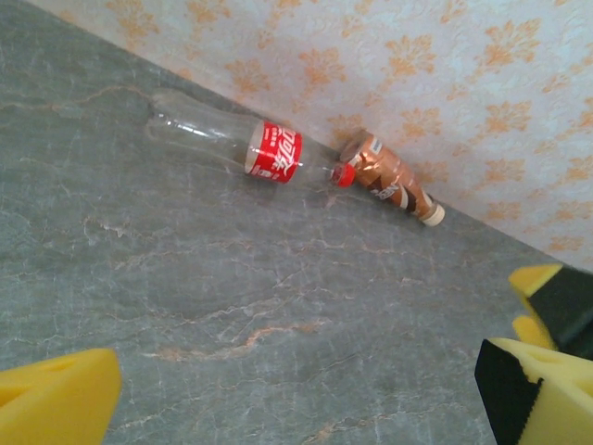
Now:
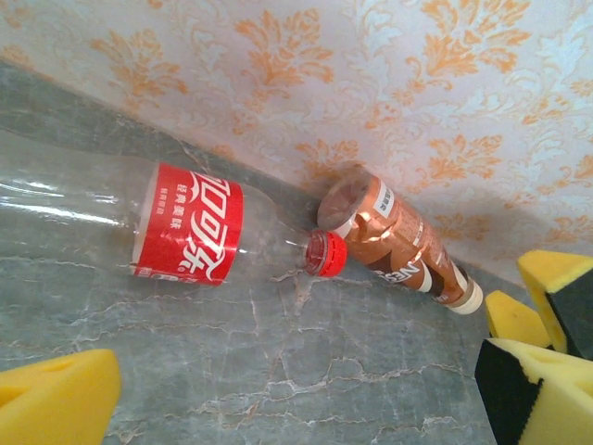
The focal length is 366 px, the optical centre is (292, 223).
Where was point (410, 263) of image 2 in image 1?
[392, 183]
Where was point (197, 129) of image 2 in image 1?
[272, 110]
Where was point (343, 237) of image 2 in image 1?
[352, 166]
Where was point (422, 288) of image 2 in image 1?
[402, 204]
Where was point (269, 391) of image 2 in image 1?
[312, 243]
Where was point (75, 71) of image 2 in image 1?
[213, 80]
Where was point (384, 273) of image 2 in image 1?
[378, 192]
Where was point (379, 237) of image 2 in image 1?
[373, 166]
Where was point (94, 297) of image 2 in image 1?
[228, 185]
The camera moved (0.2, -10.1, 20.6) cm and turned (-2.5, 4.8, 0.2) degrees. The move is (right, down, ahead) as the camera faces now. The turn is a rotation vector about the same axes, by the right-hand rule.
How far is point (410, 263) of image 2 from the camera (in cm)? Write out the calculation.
Same point in image 1: (392, 183)
Lens distortion: small
Corrected for the turn = (392, 183) rotated by (2.5, -4.8, -0.2) degrees = (360, 167)
Shift in y = 167 - 263 = -96 px
Pixels from centre = 167 - 223 = -56 px
Depth = (focal length * move down - pixels from centre * move ahead) / shift = (366 * (-10.1) - (-56) * 20.6) / (-96) = (-3696.6 - (-1153.6)) / (-96) = -2543 / (-96) = 26.5 cm
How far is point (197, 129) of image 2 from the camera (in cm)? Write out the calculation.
Same point in image 1: (272, 110)
Lens distortion: small
Corrected for the turn = (272, 110) rotated by (2.5, -4.8, -0.2) degrees = (240, 91)
Shift in x = 240 - 197 = 43 px
Pixels from centre = 240 - 292 = -52 px
Depth = (focal length * move right - pixels from centre * move ahead) / shift = (366 * 0.2 - (-52) * 20.6) / 43 = (73.2 - (-1071.2)) / 43 = 1144.4 / 43 = 26.6 cm
